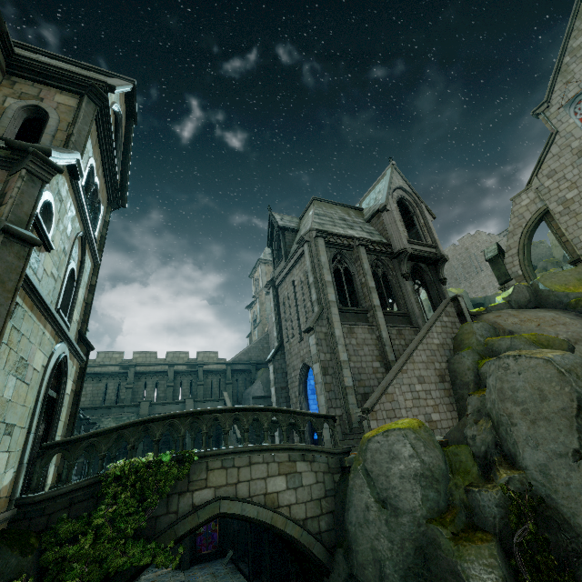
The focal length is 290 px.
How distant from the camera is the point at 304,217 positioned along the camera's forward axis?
83.9ft

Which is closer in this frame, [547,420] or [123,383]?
[547,420]

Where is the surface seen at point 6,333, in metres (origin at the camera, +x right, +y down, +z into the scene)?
(-5.71, 0.85, 5.85)

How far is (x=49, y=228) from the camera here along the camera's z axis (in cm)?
795

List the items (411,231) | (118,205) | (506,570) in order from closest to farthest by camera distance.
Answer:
(506,570), (118,205), (411,231)

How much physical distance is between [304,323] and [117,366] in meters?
19.6

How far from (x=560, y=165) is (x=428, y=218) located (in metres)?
8.65

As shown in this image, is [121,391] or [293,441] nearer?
[293,441]

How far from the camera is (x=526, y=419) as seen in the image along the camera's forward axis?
24.6 ft

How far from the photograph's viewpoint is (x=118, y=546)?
688 cm

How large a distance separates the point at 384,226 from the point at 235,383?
21672 millimetres

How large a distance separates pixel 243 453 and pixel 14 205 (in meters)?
8.69

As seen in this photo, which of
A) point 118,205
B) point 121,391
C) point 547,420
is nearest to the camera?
point 547,420

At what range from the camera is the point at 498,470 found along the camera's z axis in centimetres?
764

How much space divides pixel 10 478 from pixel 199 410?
4377 mm

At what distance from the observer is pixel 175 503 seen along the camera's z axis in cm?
796

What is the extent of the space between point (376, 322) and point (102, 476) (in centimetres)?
1446

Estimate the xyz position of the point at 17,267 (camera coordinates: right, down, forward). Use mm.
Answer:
(-5429, -461, 5781)

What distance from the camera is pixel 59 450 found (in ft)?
25.1

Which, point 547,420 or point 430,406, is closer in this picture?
point 547,420

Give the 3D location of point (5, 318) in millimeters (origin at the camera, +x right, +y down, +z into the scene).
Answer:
(-5279, 512, 5371)

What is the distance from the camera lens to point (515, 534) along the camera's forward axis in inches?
257

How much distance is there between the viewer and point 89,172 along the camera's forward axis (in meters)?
11.8
